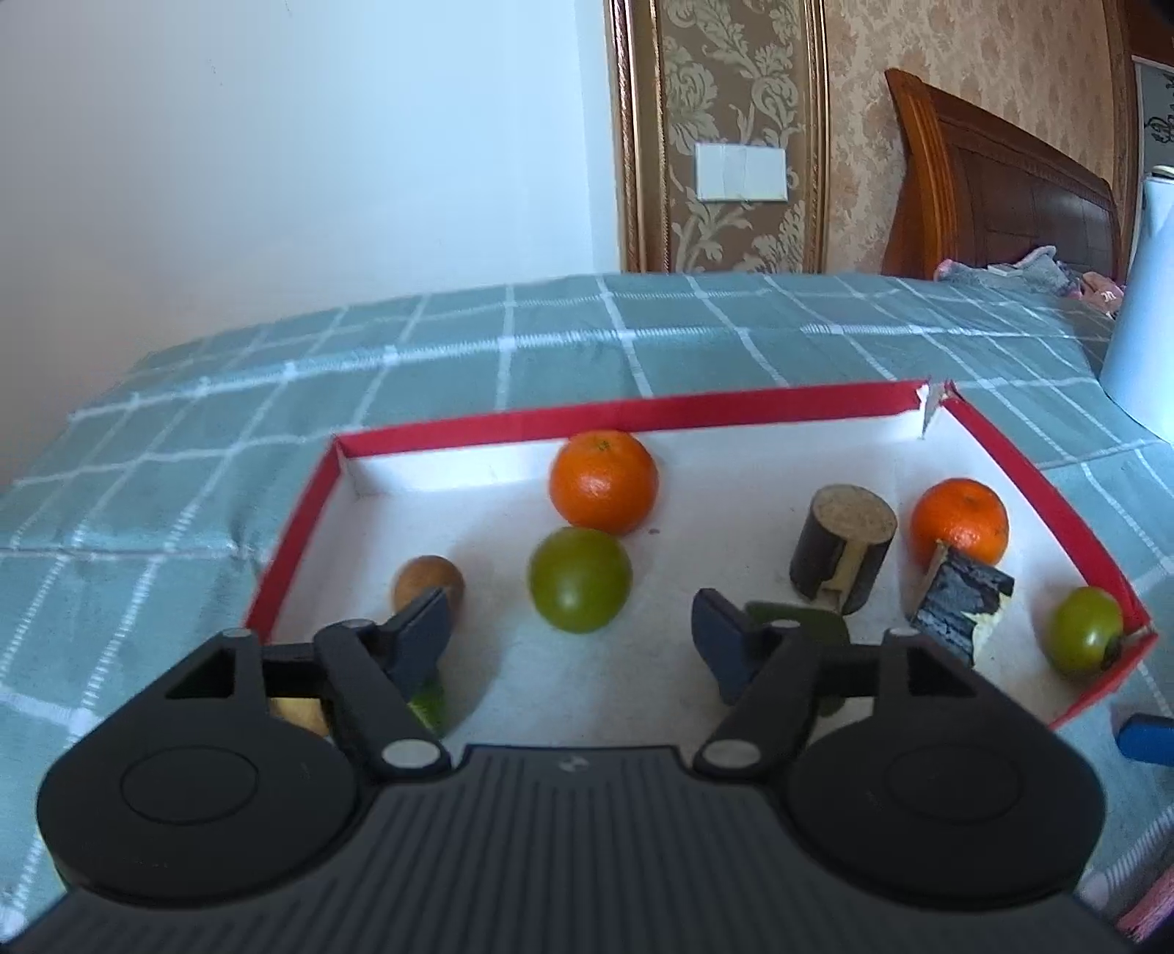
Of the right or left border of the picture, which does the wooden headboard @ (988, 194) sit nearer to?
right

If you swept your gaze across the photo from one side edge to the other, which edge, left or right, should you start from to reach the wooden headboard @ (988, 194) as late as possible?
left

